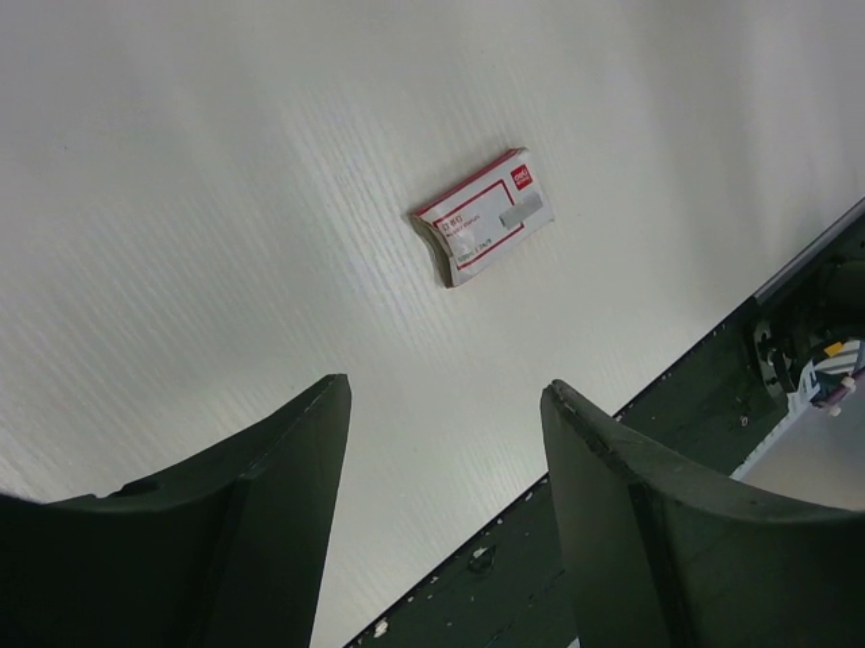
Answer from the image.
In this image, the small red-and-white box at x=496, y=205 sits on the gripper's right.
The camera is separated from the small red-and-white box by 0.252 metres.
